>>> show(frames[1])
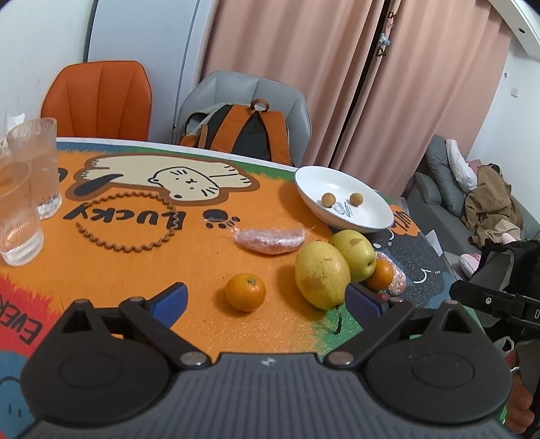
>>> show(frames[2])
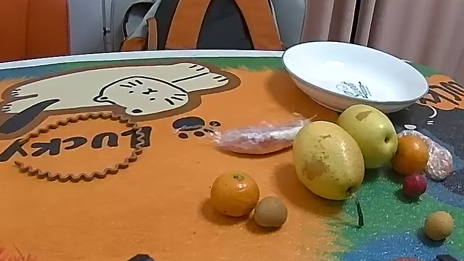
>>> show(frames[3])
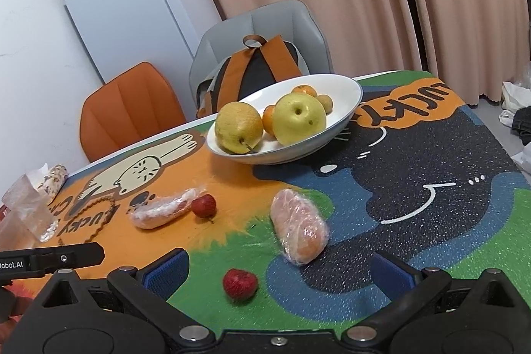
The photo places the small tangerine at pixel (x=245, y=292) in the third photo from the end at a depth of 9 inches.
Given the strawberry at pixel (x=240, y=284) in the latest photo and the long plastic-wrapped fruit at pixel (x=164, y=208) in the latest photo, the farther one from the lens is the long plastic-wrapped fruit.
